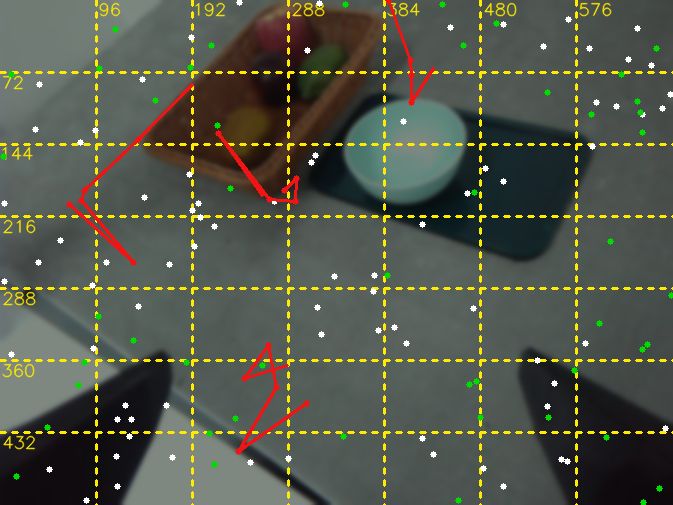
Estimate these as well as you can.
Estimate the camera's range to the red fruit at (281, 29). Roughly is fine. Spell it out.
Fifty-nine centimetres.

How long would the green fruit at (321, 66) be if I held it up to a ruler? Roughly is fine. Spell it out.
Seven centimetres.

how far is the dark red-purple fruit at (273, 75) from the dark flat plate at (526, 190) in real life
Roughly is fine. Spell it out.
Thirty-two centimetres.

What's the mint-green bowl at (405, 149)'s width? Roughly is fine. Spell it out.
Twelve centimetres.

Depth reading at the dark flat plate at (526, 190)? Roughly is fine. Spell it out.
Forty-seven centimetres.

